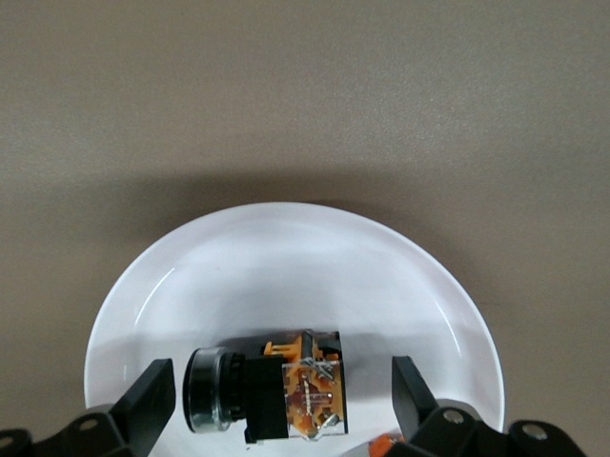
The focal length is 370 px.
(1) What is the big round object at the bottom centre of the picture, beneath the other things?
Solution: A white plate
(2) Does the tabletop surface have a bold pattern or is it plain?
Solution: It is plain, with no bold pattern.
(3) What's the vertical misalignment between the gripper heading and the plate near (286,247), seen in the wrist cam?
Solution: 52 millimetres up
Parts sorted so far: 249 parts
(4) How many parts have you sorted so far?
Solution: I have sorted 249 parts so far.
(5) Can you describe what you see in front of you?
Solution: A black component with a clear, orange-filled housing sits on a white plate between my two black gripper fingers, with part of another orange item at the bottom edge and a brownish-grey surface behind.
